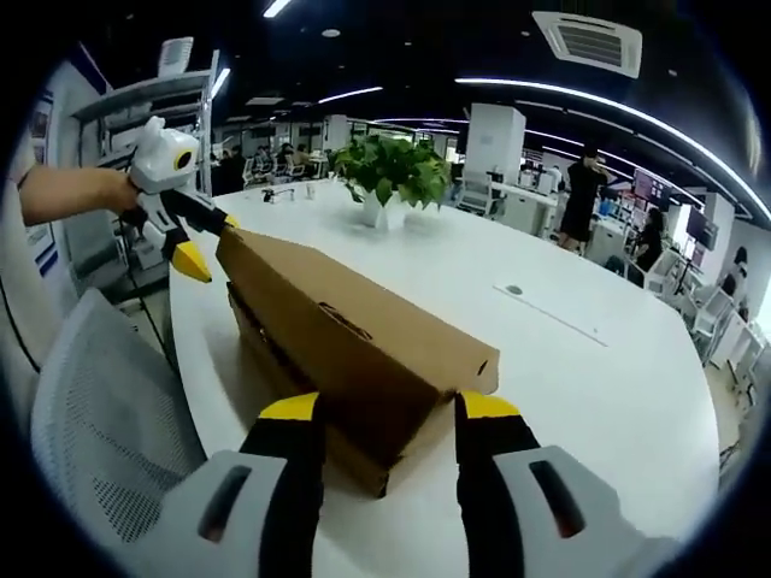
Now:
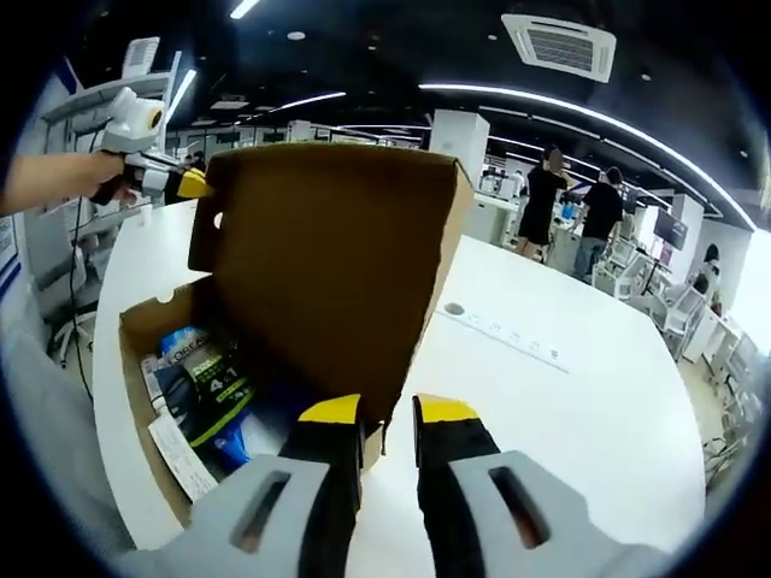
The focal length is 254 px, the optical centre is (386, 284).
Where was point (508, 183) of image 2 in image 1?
[547, 178]
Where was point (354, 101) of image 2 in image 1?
[391, 95]
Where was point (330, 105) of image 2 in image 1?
[367, 99]
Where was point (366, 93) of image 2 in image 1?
[403, 87]
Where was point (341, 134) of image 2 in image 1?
[378, 127]
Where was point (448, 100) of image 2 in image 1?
[485, 94]
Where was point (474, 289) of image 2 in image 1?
[525, 275]
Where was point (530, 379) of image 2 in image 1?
[576, 348]
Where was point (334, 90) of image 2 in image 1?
[371, 85]
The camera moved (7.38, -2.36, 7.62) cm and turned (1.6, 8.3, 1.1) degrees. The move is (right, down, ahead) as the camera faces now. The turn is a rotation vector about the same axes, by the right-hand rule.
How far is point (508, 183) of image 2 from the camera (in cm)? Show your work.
Match in image 1: (547, 178)
Lens distortion: too large to triangulate
Depth ≈ 468.0 cm
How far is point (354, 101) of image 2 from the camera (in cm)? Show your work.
Match in image 1: (391, 95)
Lens distortion: too large to triangulate
Depth ≈ 472.7 cm
